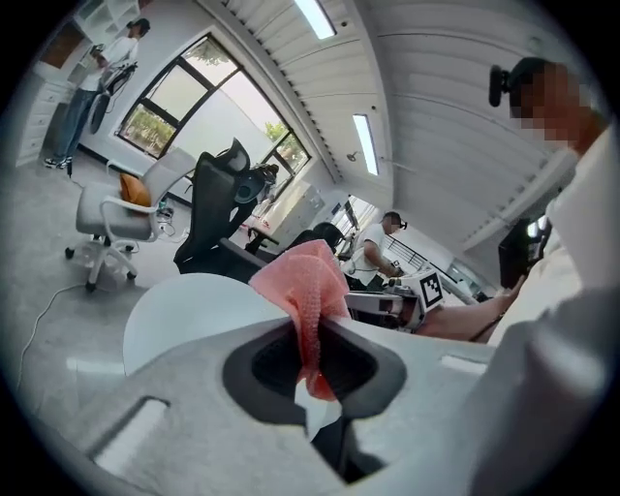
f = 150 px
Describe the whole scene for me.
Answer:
A fisheye view from a gripper shows a bright room with office chairs, large windows and strip lights on a ribbed white ceiling. The gripper's dark jaws hold a pink textured cloth over a pale round surface. Several people wearing caps or head-mounted gear are standing around the room.
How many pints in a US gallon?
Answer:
8 pints
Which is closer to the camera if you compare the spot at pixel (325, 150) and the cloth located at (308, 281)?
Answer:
The cloth located at (308, 281).
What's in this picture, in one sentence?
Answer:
A gripper is holding a piece of pink fabric in a bright workspace with office chairs and a few people in white shirts.
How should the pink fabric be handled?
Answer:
Pinch it gently and avoid snagging it
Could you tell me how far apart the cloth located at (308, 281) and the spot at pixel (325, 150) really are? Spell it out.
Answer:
Three hundred ninety-eight centimetres.
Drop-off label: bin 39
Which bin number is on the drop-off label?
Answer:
Bin 39
